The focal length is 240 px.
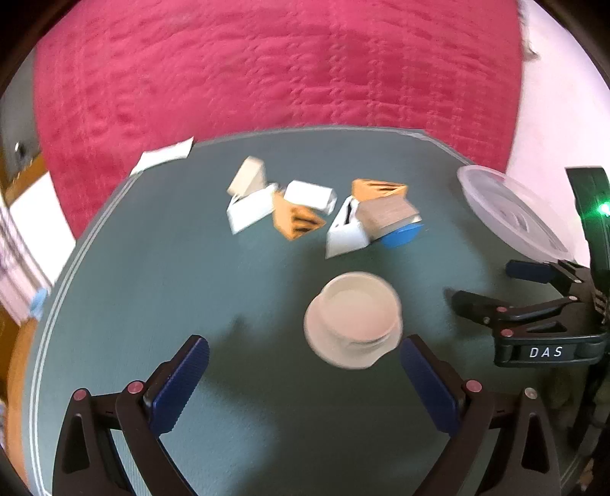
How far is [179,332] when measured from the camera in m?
0.150

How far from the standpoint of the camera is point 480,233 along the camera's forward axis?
0.733 ft

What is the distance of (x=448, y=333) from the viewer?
0.475 ft

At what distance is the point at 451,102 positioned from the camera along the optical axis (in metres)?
0.481

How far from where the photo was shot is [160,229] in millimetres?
235

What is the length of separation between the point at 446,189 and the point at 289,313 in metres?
0.301

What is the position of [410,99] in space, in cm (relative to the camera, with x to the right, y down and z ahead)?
(28.8, -47.0, 48.4)

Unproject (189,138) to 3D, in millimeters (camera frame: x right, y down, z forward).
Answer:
(-295, -327, 473)

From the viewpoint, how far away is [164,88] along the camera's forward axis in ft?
1.202

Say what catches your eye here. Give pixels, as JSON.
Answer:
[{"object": "cream round cup", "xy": [356, 316]}]

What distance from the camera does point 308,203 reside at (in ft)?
0.732

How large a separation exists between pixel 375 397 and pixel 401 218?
0.443 ft

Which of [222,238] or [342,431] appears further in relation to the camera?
[222,238]

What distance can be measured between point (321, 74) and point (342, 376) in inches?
24.16

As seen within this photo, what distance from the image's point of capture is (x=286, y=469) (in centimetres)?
9.2

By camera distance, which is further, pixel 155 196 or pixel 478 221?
pixel 155 196

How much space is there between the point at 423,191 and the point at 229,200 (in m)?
0.258
